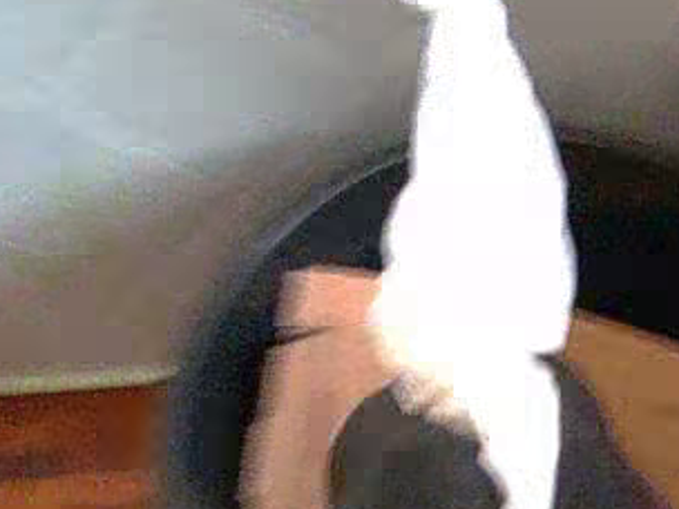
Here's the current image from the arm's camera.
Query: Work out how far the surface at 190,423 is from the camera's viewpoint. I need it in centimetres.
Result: The surface at 190,423 appears at a camera distance of 39.1 cm.
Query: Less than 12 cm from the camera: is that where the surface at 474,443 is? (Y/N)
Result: Y.
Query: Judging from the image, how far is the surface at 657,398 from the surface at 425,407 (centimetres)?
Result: From the surface at 657,398 to the surface at 425,407 it is 34.8 cm.
